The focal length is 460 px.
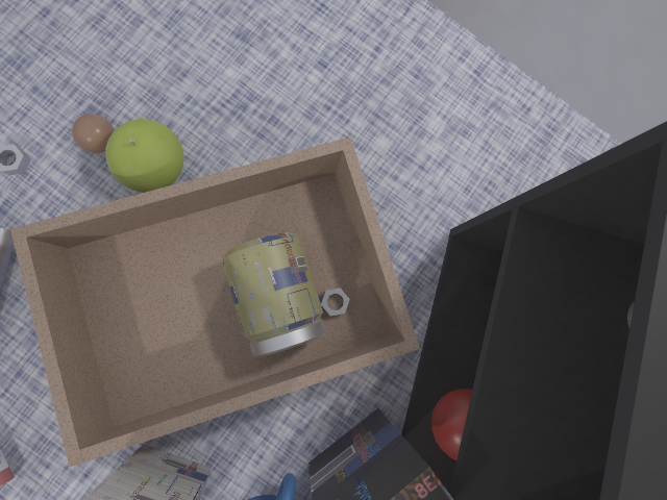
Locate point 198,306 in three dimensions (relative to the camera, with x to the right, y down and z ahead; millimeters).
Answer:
(-135, 57, 460)

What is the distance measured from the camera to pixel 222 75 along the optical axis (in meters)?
0.496

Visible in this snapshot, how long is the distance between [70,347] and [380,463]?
28.1 centimetres

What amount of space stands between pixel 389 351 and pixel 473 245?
0.162m

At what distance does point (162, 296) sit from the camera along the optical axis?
0.458 m

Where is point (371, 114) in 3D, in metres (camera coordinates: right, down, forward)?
(0.042, -0.149, 0.506)

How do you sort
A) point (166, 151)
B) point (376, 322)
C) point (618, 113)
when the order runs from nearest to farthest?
point (166, 151), point (376, 322), point (618, 113)

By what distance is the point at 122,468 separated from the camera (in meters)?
0.378

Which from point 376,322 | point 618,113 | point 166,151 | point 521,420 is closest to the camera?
point 521,420

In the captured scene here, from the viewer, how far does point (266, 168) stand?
41.1 cm

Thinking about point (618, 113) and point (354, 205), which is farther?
point (618, 113)

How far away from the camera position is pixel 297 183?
0.485 metres

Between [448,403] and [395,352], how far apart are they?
0.250 ft

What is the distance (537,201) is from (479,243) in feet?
0.525

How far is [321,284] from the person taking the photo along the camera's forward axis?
1.555 feet

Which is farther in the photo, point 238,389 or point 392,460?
point 238,389

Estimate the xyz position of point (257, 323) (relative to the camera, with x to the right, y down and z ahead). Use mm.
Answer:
(-65, 63, 395)

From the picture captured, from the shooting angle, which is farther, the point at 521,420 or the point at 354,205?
the point at 354,205

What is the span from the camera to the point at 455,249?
0.485 metres

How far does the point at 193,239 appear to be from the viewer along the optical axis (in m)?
0.468

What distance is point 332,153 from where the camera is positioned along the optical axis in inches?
16.54

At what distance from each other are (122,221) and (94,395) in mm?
160

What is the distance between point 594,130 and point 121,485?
1.919 ft
